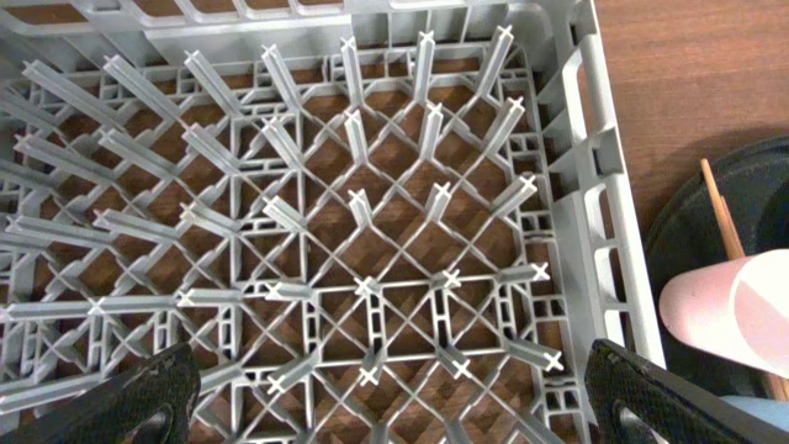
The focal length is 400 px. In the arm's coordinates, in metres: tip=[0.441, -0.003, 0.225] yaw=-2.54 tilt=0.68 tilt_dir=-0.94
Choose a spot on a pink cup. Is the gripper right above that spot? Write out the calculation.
Pink cup: at (724, 301)
Spot straight below the gripper: (399, 331)
Offset right in the picture ≈ 0.200 m
Offset up in the picture ≈ 0.021 m
Picture right, in the arm's axes = (cos(yaw), sin(yaw)) = (cos(-2.54), sin(-2.54)) = (-0.824, -0.566)
Picture up, in the arm's axes = (-sin(yaw), cos(yaw)) = (0.566, -0.824)
Move = offset right × picture right + offset up × picture up = 0.200 × (-0.824, -0.566) + 0.021 × (0.566, -0.824) = (-0.153, -0.131) m
Goal = tip + move = (0.441, -0.003) + (-0.153, -0.131) = (0.288, -0.134) m
Length of the move = √((-0.153)² + (-0.131)²) = 0.201 m
Lined up (within 0.02 m)? 0.201 ≥ 0.02, so no
